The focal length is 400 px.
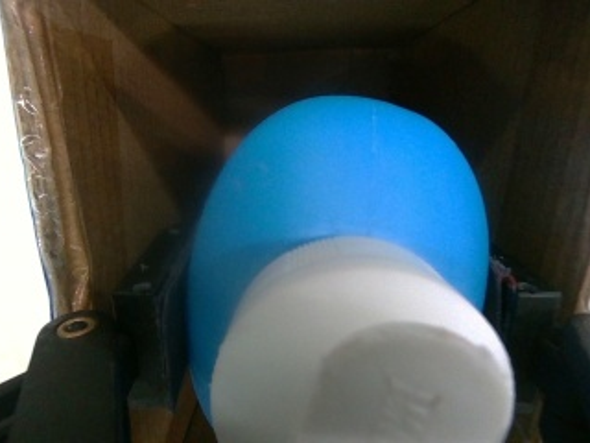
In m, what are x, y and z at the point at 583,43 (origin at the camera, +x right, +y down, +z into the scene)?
(0.051, -0.032, 0.074)

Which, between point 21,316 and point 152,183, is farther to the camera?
point 21,316

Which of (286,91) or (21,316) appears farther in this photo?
(21,316)

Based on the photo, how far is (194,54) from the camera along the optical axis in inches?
6.06

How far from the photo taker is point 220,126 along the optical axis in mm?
208

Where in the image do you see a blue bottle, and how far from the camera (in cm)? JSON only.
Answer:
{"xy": [345, 202], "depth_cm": 7.0}

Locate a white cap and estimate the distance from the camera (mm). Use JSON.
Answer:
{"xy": [362, 340], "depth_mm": 49}

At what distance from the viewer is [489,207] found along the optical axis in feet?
0.304

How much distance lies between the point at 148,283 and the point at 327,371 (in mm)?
38

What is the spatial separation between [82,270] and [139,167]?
0.146ft

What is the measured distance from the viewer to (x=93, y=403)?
0.169 feet

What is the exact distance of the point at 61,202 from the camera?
0.070 metres

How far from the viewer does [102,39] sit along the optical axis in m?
0.080

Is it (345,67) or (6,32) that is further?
(345,67)

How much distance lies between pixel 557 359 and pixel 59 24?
100 mm

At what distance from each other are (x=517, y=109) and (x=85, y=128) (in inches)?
3.77

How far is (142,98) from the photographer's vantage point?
4.07 inches

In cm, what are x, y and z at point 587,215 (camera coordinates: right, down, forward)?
(5.1, -0.1, 7.2)

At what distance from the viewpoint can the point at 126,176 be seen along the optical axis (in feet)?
0.311
